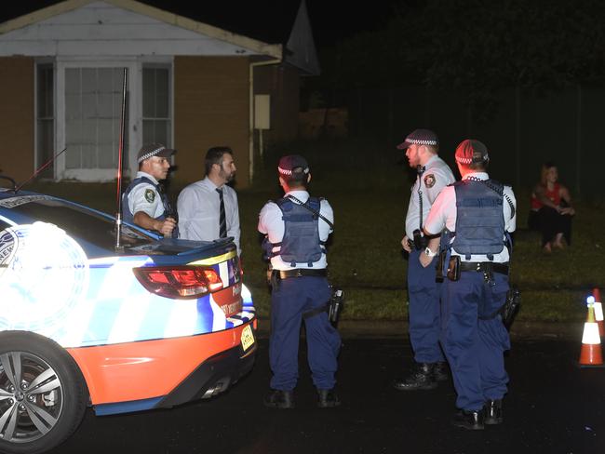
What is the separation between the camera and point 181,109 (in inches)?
861

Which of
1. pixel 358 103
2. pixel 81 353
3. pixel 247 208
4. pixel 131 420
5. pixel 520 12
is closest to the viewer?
pixel 81 353

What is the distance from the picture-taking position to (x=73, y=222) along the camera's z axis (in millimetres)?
6520

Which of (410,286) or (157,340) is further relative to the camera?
(410,286)

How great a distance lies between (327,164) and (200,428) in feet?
55.9

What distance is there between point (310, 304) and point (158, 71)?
15.3m

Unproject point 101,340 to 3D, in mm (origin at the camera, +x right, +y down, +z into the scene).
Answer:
(-1091, 620, 5969)

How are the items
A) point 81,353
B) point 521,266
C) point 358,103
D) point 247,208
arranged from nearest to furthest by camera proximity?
point 81,353, point 521,266, point 247,208, point 358,103

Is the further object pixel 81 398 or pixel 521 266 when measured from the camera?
pixel 521 266

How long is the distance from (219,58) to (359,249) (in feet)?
27.9

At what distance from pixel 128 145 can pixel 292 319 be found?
15071 mm

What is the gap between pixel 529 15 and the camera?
2316cm

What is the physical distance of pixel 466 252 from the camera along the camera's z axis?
22.3 feet

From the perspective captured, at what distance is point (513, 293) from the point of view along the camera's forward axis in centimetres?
706

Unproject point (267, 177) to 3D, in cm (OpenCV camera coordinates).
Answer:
(-71, -101, 2230)

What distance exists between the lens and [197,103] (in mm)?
21859

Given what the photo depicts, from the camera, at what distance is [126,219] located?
829cm

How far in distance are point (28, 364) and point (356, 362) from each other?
139 inches

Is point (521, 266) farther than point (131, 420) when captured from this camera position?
Yes

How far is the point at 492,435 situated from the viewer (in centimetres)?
674

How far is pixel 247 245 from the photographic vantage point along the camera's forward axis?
14.8m

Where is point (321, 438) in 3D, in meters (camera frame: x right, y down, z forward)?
(0.12, 1.29, 6.68)

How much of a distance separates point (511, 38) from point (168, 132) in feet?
24.9
